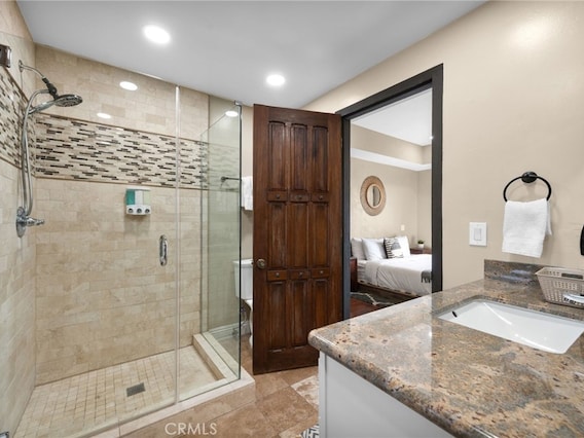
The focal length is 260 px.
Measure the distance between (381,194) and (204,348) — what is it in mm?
4460

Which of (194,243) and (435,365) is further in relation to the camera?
(194,243)

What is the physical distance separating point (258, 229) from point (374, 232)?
3853 mm

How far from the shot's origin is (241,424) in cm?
156

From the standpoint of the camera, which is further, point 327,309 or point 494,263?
point 327,309

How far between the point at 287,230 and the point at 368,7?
1529 mm

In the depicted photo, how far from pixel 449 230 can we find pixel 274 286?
4.25 ft

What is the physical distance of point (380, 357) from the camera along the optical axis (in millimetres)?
630

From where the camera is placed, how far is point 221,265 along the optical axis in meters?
2.35

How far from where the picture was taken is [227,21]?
1589mm

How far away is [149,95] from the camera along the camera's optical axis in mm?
2181

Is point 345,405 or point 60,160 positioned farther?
point 60,160

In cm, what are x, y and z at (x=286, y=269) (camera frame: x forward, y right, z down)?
(212, -5, 42)

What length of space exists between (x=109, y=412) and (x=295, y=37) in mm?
2722

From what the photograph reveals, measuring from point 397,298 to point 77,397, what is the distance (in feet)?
12.7

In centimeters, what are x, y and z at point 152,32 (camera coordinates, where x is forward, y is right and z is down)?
(166, -92, -123)

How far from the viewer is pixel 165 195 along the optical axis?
7.45 feet

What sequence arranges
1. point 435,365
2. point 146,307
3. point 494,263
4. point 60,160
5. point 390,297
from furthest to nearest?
point 390,297 > point 146,307 > point 60,160 > point 494,263 > point 435,365

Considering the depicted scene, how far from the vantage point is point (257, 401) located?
175cm

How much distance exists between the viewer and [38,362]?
5.74 ft

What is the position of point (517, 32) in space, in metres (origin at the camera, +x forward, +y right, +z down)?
(1.40, 1.16, -0.96)

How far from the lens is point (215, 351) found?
2178 millimetres

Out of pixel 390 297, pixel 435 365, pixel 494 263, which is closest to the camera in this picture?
pixel 435 365
